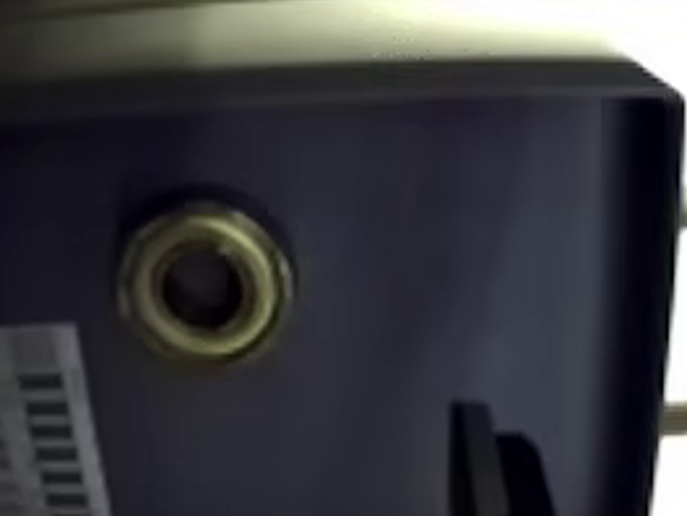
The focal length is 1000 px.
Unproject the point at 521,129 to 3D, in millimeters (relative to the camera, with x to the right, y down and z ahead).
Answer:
(34, -25, 187)

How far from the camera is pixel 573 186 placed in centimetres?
19.1

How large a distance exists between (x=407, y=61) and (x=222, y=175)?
1.64 inches

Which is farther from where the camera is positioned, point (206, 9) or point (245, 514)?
point (245, 514)

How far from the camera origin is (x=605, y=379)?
202 millimetres

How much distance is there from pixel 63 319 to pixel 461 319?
82mm

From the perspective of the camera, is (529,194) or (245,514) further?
(245,514)

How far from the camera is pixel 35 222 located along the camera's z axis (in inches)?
7.71

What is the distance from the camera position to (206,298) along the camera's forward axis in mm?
196

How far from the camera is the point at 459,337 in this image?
0.664 feet

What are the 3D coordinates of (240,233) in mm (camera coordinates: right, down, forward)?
(-19, -5, 185)

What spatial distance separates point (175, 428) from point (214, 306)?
3.3 centimetres

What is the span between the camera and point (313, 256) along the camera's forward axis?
7.77 inches

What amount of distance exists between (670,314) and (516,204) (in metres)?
0.038

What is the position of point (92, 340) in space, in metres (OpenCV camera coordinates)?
(-0.053, 0.017, 0.205)

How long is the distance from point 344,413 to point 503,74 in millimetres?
80

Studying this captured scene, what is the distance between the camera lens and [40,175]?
193mm

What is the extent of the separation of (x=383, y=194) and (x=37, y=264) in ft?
0.236

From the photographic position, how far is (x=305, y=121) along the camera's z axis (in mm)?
188

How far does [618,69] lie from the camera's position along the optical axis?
172 mm
